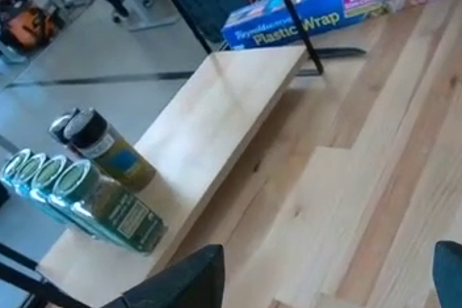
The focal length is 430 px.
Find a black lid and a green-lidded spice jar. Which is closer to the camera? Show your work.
Black lid: at (85, 129), depth ≈ 45.4 cm
Green-lidded spice jar: at (93, 194), depth ≈ 38.4 cm
Comparison: 38.4 < 45.4
Closer: green-lidded spice jar
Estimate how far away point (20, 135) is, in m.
3.570
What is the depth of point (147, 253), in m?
0.434
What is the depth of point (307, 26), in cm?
63.7
